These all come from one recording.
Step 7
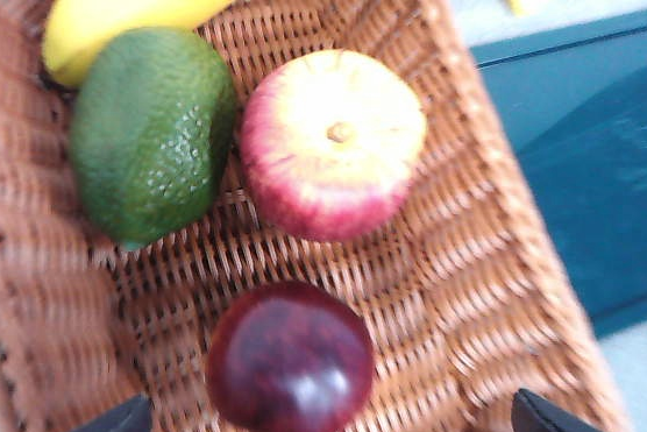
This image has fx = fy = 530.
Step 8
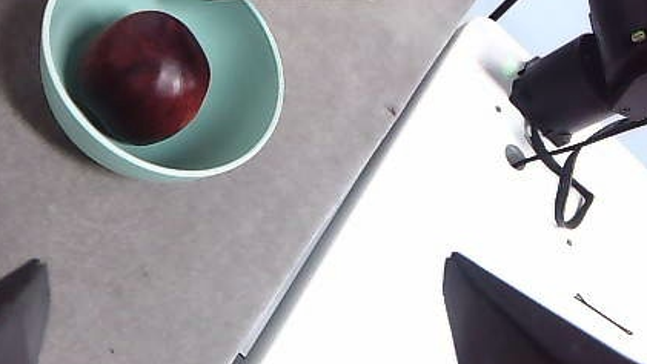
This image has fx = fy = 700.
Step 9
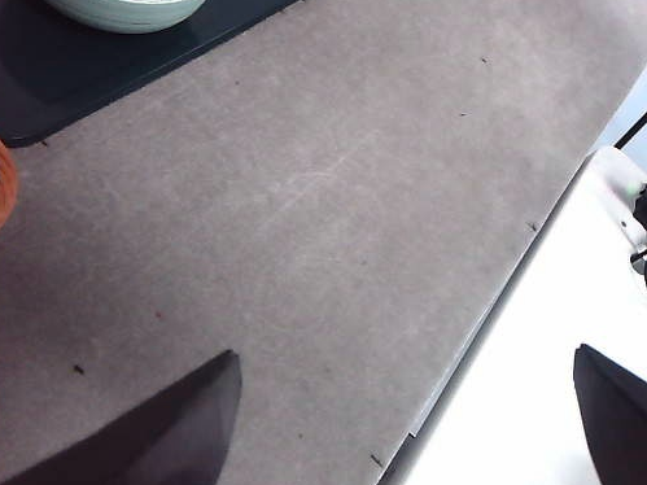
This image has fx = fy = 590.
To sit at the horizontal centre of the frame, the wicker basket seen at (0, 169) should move right.
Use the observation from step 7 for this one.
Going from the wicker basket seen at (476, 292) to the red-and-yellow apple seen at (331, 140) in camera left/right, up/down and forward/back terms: 6 cm to the left, 5 cm up and 4 cm back.
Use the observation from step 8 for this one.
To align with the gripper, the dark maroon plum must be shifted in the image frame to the right.
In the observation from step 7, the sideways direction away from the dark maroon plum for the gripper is right.
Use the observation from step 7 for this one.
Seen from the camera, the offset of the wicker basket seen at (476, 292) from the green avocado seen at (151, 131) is 12 cm to the right, 6 cm down and 4 cm forward.
